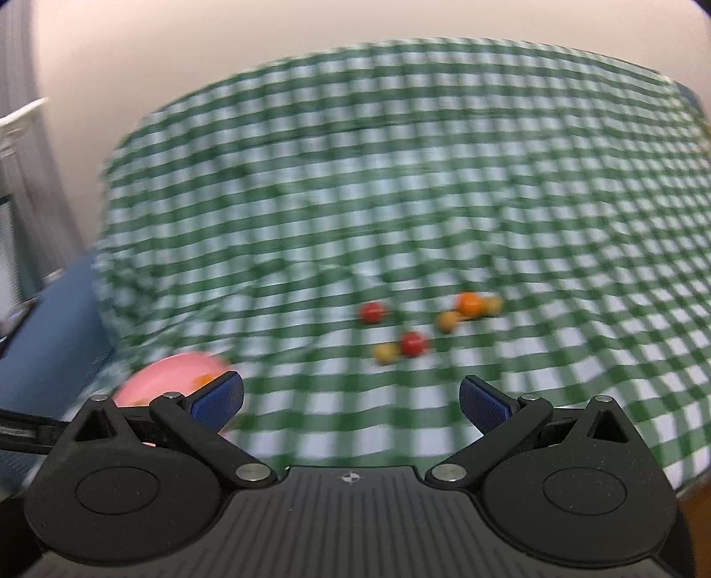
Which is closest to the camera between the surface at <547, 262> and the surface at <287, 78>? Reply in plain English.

I'd say the surface at <547, 262>.

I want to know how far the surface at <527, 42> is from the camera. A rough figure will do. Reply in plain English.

That's 56 centimeters.

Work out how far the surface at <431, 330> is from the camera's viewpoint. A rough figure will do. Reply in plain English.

The camera is 44 centimeters from the surface at <431, 330>.

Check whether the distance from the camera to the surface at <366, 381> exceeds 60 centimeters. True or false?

False.

